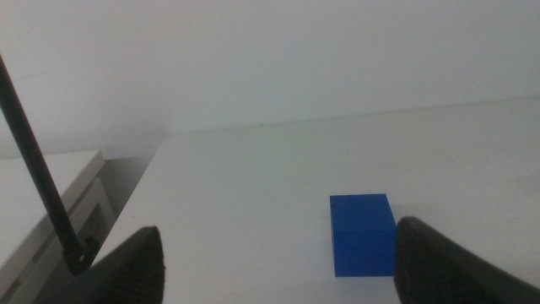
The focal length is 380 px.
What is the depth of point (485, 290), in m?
0.08
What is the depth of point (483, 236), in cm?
35.5
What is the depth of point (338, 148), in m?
0.55
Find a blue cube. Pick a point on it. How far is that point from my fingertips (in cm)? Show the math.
Where the fingertips would meet: at (286, 245), depth: about 11.9 cm
Blue cube: at (363, 234), depth: about 30.5 cm
Forward = object depth - fingertip depth = 30.5 - 11.9 = 18.6 cm
Right of the fingertips: about 6.7 cm
Down from the fingertips: about 3.6 cm
Distance = sqrt(forward^2 + right^2 + down^2) = sqrt(18.6^2 + 6.7^2 + 3.6^2) = 20.1 cm
